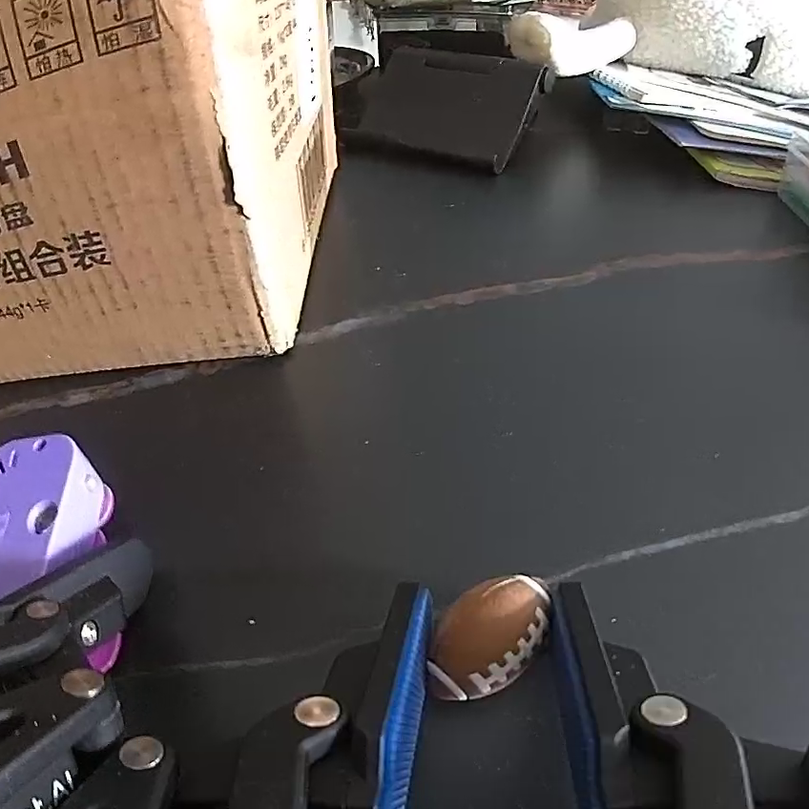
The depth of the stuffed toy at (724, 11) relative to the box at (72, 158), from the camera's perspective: farther.
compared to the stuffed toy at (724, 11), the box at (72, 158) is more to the left in this shot.
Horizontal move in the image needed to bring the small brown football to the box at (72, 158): left.
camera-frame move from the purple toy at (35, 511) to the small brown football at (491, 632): 11.3cm to the right, 1.9cm down and 0.5cm back
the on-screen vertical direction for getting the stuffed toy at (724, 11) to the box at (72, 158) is down
